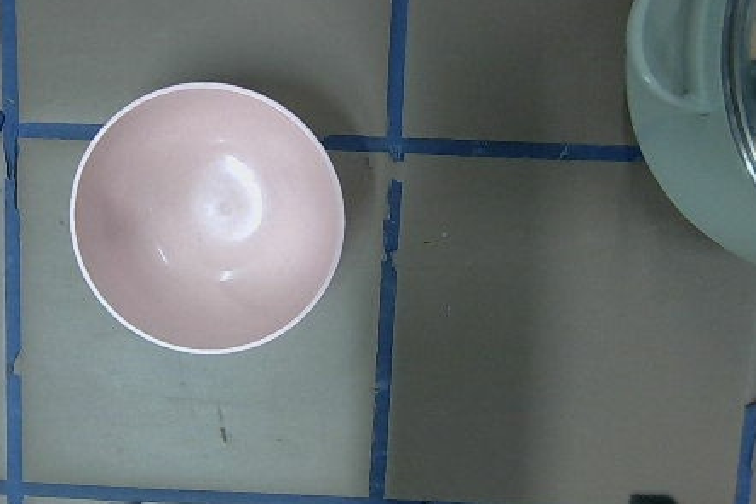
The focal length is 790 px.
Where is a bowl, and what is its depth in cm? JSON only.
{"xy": [206, 210], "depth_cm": 49.0}
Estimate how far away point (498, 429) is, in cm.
51.2
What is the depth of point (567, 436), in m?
0.512
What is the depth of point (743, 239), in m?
0.401
